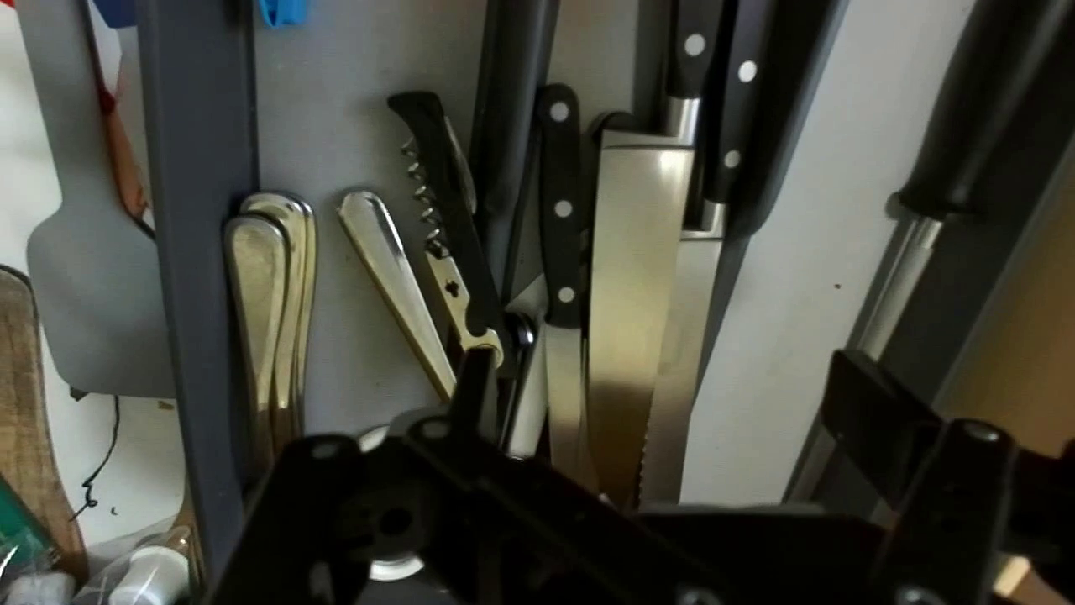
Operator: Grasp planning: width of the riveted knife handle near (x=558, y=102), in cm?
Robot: Best guess: 1.7 centimetres.
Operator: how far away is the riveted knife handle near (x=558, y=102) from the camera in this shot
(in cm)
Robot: Estimated at 24.2 centimetres.
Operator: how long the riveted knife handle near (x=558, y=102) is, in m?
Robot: It's 0.103 metres long.
